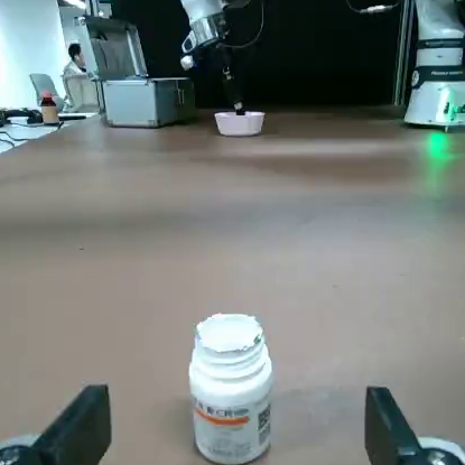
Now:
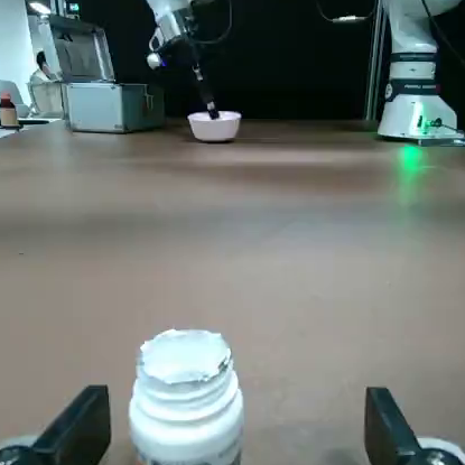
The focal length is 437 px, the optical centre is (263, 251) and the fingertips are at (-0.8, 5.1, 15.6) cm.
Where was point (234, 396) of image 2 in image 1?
[265, 362]
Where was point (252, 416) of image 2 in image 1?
[279, 382]
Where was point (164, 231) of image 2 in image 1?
[197, 226]
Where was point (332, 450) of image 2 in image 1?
[344, 410]
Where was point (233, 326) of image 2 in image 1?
[262, 314]
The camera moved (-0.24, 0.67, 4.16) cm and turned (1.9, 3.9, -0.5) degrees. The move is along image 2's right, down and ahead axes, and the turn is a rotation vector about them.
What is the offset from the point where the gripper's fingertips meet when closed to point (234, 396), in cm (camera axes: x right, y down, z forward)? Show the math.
Match in image 1: (265, 362)
Lens distortion: small
Without the rotation = (265, 362) rotated by (-1.9, -3.9, 0.5) degrees = (234, 378)
Disparity in y = 378 - 396 = -18 px
Pixels from centre = 378 - 251 = 127 px
Depth = (focal length * move down - pixels from centre * move ahead) / disparity = (437 * 0.67 - 127 * 4.16) / (-18) = (292.79 - 528.32) / (-18) = -235.53 / (-18) = 13.1 cm
Right of the camera = (x - centre x) * depth / focal length = (234 - 263) * 13.1 / 437 = -0.9 cm
Down from the camera = (y - centre y) * depth / focal length = (396 - 251) * 13.1 / 437 = 4.3 cm
Offset = (right, down, depth) - fingertips = (-0.9, 4.3, 13.1) - (-0.8, 5.1, 15.6) = (-0.1, -0.8, -2.5) cm
Between the fingers? maybe
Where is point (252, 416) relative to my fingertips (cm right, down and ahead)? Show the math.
Match in image 1: (279, 382)
Lens distortion: small
Without the rotation = (279, 382) rotated by (-1.9, -3.9, 0.5) degrees = (248, 398)
Disparity in y = 398 - 416 = -18 px
Pixels from centre = 398 - 251 = 147 px
Depth = (focal length * move down - pixels from centre * move ahead) / disparity = (437 * 0.67 - 147 * 4.16) / (-18) = (292.79 - 611.52) / (-18) = -318.73 / (-18) = 17.7 cm
Right of the camera = (x - centre x) * depth / focal length = (252 - 263) * 17.7 / 437 = -0.4 cm
Down from the camera = (y - centre y) * depth / focal length = (416 - 251) * 17.7 / 437 = 6.7 cm
Offset = (right, down, depth) - fingertips = (-0.4, 6.7, 17.7) - (-0.8, 5.1, 15.6) = (0.4, 1.6, 2.1) cm
Between the fingers? no
